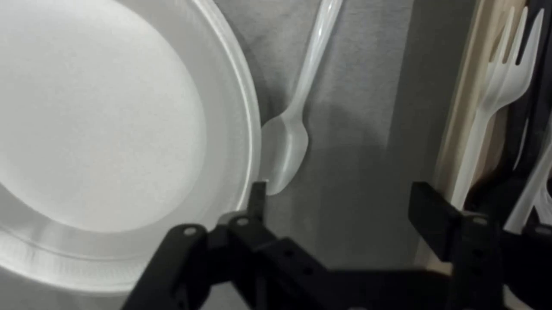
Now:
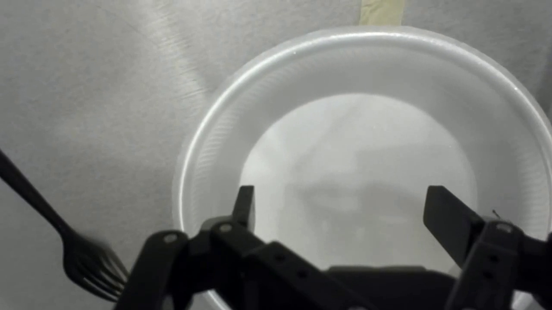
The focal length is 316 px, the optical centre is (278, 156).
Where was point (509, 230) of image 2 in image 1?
on the gripper
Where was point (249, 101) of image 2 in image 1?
out of view
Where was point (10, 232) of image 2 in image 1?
out of view
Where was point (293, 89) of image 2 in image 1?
out of view
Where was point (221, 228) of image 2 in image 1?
on the gripper
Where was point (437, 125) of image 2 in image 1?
[181, 58]
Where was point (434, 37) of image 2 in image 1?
out of view
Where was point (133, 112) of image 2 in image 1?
out of view
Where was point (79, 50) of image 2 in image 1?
out of view
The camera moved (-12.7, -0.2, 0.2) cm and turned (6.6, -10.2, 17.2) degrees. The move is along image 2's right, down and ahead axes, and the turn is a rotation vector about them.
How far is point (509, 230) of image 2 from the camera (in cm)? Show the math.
Same point in image 1: it moves with the camera, so can't triangulate
Estimated depth: about 11.4 cm
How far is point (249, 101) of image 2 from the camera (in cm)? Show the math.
Same point in image 1: out of view, so can't triangulate
Estimated depth: about 18.4 cm
